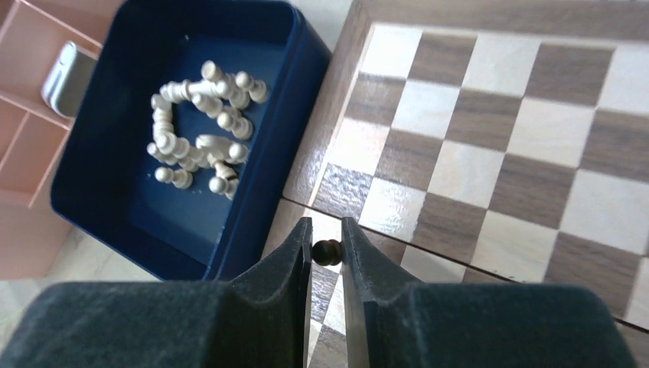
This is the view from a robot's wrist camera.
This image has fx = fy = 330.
Input: At what distance from the camera does the spot at pixel (126,124) appear?
Output: 297 millimetres
Input: Which is at less depth: the dark blue tray at (107,130) or the chessboard at (497,153)?
Output: the chessboard
Input: How far away from the viewer does the spot at pixel (385,97) sit?
Output: 195 millimetres
Input: I'm checking: the spot at pixel (215,106) further than 400 millimetres from the camera? (yes/no)
Output: no
Input: From where this photo was taken, how far away is the spot at pixel (391,324)?
Output: 44 millimetres
Input: When you look at this photo, can you tell me which of the two, the spot at pixel (17,95) or the spot at pixel (608,62), is positioned farther away from the camera that took it?
Output: the spot at pixel (17,95)
Input: how far between the spot at pixel (391,324) and the chessboard at (497,153)
Output: 147 millimetres
